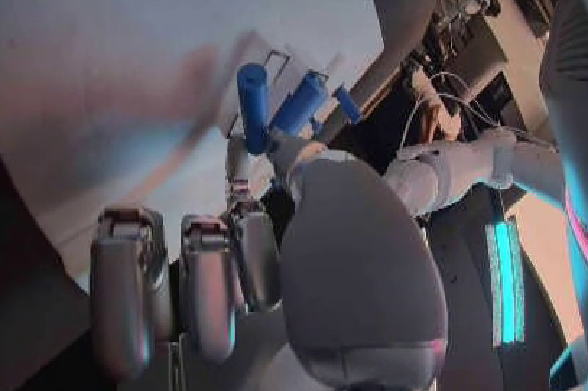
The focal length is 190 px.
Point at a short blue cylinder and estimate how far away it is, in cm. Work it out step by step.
Pixel: (298, 108)
Endpoints: (288, 95), (312, 114)
Size in the image = sqrt((312 - 288)^2 + (114 - 95)^2) = 31 px
Actual size: about 2.0 cm
Depth = focal length * actual size / size in the image = 190 * 2.0 / 31 = 12.3 cm
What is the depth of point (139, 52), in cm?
5.2
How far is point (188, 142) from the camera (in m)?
0.116
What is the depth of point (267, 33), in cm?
9.2
